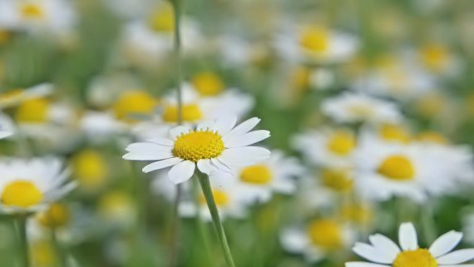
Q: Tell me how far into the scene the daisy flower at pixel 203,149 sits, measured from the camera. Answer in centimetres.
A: 21.7 centimetres
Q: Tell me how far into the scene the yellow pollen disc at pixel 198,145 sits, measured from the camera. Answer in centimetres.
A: 21.8 centimetres
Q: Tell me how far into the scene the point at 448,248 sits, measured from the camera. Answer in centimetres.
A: 22.2 centimetres
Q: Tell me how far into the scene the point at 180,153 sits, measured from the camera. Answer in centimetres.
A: 21.9 centimetres
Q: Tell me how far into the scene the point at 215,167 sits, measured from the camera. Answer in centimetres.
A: 21.4 centimetres
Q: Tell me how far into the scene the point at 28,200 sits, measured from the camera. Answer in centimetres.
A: 24.8 centimetres
